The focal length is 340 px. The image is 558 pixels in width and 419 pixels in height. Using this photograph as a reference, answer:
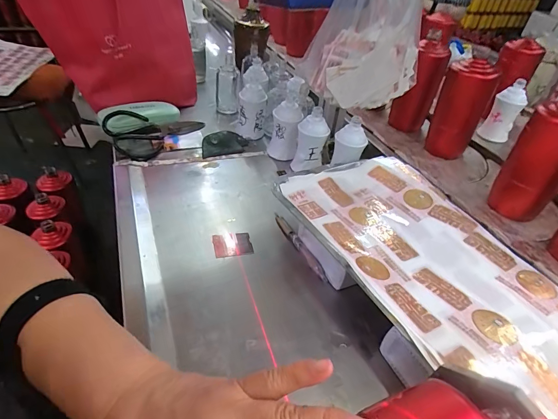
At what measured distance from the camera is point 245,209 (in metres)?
0.532

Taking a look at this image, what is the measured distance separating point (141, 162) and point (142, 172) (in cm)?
2.7

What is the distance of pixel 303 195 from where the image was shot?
48.6 centimetres

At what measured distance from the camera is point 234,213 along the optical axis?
1.714 feet

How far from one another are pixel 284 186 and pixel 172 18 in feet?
1.407

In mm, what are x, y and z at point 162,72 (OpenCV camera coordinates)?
(-256, -301, 748)

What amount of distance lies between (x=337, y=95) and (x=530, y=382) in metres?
0.427

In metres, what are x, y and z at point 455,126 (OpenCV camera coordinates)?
(0.331, -0.154, 0.635)

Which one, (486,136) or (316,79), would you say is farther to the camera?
(486,136)

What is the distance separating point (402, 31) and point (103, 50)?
522mm

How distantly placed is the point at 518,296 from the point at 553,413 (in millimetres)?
123

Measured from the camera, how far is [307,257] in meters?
0.460

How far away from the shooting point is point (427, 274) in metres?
0.391

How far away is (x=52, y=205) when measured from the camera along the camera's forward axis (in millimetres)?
782

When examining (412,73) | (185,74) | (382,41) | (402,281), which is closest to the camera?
(402,281)

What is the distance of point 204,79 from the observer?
0.910 metres

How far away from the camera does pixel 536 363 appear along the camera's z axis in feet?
1.016

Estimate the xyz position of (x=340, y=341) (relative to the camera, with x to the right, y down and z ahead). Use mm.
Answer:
(67, 143, 369)

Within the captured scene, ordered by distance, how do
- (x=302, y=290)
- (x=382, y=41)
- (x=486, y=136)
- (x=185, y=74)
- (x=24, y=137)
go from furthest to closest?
(x=24, y=137), (x=185, y=74), (x=486, y=136), (x=382, y=41), (x=302, y=290)

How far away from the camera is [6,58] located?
4.285 ft

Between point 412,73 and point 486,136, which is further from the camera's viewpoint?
point 486,136

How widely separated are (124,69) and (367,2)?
0.480m

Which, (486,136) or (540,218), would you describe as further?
(486,136)
